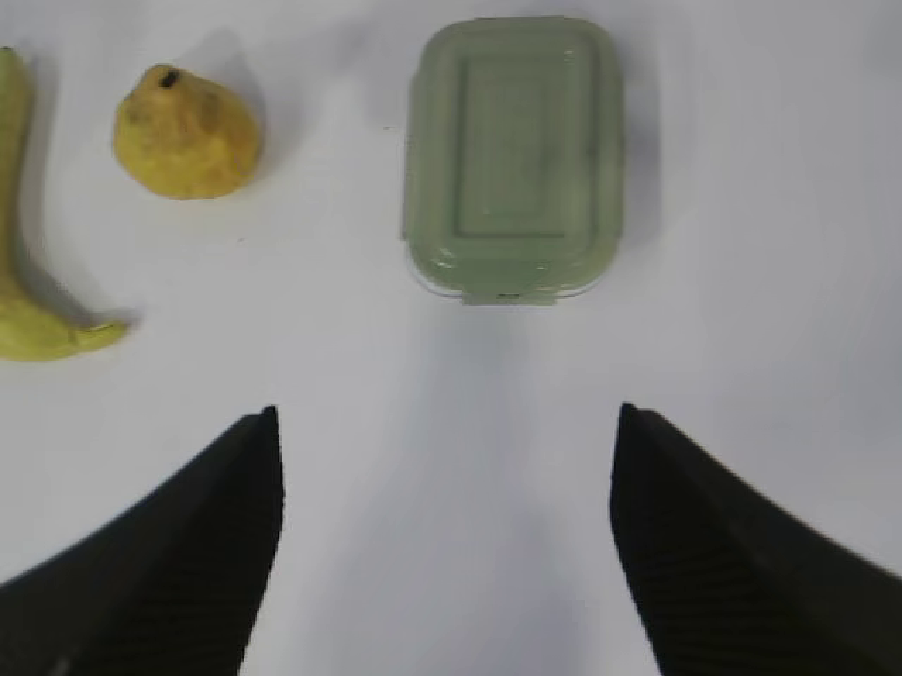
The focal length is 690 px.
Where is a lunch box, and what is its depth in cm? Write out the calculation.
Pixel: (510, 157)
Edge pixels: (405, 161), (625, 161)
Apparent size = 625 - 405 = 220 px
Physical size ~ 10.7 cm
Distance from the camera = focal length * physical size / apparent size = 690 * 10.7 / 220 = 33.6 cm
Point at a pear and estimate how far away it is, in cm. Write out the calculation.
Pixel: (188, 134)
Edge pixels: (163, 195), (211, 82)
Apparent size = sqrt((211 - 163)**2 + (195 - 82)**2) = 123 px
Physical size ~ 6.5 cm
Distance from the camera = focal length * physical size / apparent size = 690 * 6.5 / 123 = 36.5 cm
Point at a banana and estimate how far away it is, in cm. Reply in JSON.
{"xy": [20, 328], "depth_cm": 36.3}
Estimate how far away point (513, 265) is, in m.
0.325
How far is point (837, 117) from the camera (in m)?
0.387
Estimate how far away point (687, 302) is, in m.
0.374
